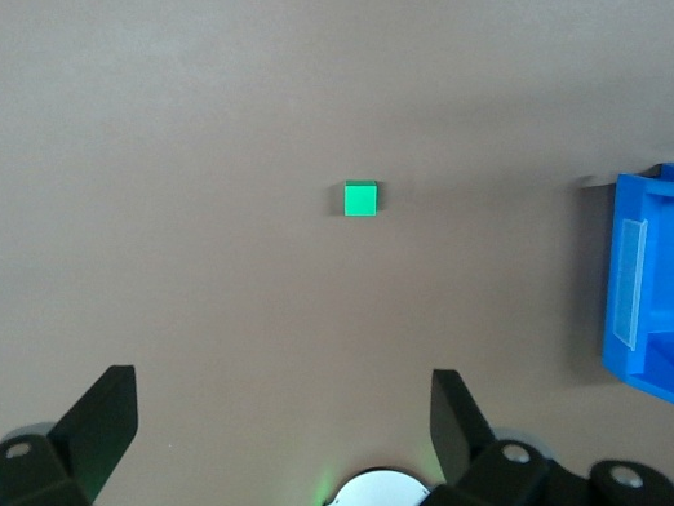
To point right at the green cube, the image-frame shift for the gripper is up.
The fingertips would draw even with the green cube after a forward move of 41.2 cm.
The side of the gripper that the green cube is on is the right.
